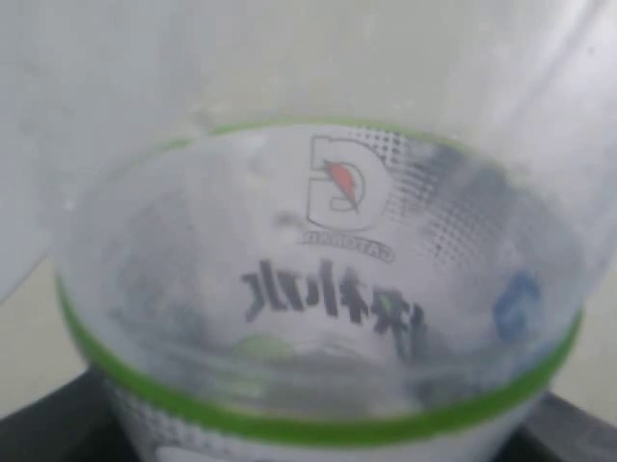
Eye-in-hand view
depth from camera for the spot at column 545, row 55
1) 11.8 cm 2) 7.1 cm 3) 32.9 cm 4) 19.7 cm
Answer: 3)
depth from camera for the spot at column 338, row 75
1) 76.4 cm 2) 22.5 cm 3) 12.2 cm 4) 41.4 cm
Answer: 4)
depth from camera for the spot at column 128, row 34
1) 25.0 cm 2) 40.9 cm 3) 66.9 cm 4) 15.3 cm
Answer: 2)
